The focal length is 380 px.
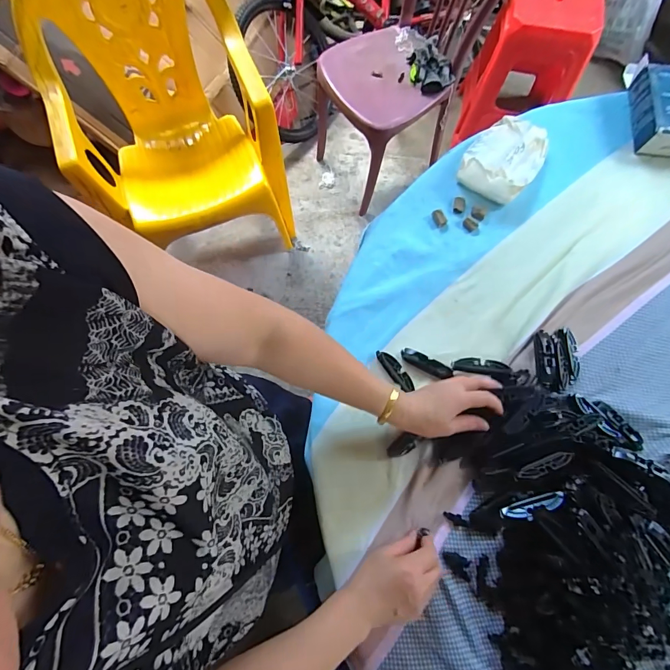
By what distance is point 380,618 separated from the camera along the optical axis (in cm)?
40.5

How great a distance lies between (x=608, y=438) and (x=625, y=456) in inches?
1.27

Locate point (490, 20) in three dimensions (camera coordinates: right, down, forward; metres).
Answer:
(0.687, -1.387, 1.672)

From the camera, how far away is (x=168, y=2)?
1.08 meters

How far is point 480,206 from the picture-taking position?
24.38 inches

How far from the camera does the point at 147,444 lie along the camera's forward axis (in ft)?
0.69

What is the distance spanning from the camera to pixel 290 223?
60.74 inches

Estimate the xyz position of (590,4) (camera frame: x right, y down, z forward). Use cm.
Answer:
(84.6, -109.4, 125.6)

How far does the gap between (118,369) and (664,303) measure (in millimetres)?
739

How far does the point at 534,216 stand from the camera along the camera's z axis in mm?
620

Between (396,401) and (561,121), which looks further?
(561,121)

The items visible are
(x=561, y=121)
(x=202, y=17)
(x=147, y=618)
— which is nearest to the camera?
(x=147, y=618)

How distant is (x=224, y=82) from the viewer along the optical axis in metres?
1.52

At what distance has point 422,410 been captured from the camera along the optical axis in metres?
0.47

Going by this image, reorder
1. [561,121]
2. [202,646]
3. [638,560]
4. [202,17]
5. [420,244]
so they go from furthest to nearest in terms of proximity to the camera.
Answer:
[202,17] > [561,121] > [420,244] > [638,560] > [202,646]

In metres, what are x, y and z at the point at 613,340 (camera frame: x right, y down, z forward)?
(0.416, 0.007, 0.567)

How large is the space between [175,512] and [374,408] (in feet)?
0.86

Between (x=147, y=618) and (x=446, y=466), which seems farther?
(x=446, y=466)

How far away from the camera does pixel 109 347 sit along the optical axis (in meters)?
0.21

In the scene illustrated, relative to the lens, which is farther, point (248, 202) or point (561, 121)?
point (248, 202)

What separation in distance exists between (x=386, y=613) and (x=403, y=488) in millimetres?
139

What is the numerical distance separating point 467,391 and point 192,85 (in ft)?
4.44

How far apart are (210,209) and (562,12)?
1362 millimetres
